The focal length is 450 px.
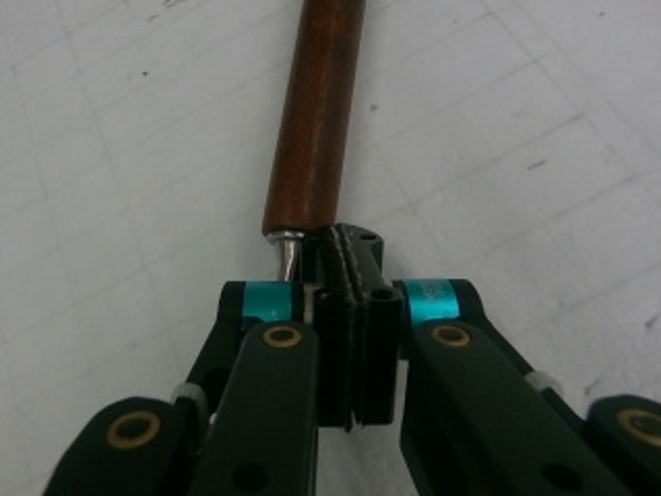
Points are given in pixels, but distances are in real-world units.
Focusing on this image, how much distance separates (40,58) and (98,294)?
0.10m

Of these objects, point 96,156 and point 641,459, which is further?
point 96,156

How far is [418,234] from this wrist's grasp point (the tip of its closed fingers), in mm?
25

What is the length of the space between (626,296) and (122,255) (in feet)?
0.41

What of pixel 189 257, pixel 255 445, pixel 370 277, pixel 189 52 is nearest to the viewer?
pixel 255 445

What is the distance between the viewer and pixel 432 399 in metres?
0.06

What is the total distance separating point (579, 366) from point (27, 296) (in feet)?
0.47

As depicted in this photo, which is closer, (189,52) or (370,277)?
(370,277)

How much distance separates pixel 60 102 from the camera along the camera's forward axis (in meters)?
0.14

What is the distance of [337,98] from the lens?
9.9 centimetres

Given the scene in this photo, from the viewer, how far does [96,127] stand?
13.9 cm

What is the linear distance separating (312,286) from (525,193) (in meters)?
0.06

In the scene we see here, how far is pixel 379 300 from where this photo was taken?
0.07 m

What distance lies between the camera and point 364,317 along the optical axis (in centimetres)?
7.3

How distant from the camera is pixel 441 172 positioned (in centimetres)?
11.8

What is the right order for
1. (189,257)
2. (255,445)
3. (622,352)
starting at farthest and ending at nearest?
(189,257) > (622,352) > (255,445)

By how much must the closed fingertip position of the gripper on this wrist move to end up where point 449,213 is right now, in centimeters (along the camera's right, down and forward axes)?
(3.0, -1.5, 0.2)

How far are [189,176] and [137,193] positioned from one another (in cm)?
1.7

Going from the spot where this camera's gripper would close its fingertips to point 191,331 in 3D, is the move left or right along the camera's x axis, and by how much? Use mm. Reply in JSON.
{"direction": "left", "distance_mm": 35}

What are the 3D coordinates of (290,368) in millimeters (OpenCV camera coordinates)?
(-6, 16, 61)

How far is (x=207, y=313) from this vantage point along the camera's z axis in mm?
115

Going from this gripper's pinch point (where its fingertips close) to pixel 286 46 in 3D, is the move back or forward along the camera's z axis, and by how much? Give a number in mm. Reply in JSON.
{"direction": "forward", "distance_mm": 24}

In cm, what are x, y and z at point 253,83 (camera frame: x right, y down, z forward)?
(-2.4, -5.0, 13.4)

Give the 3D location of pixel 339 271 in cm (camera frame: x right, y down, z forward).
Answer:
(0.1, 0.4, 8.0)

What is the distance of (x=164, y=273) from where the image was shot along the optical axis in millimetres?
121
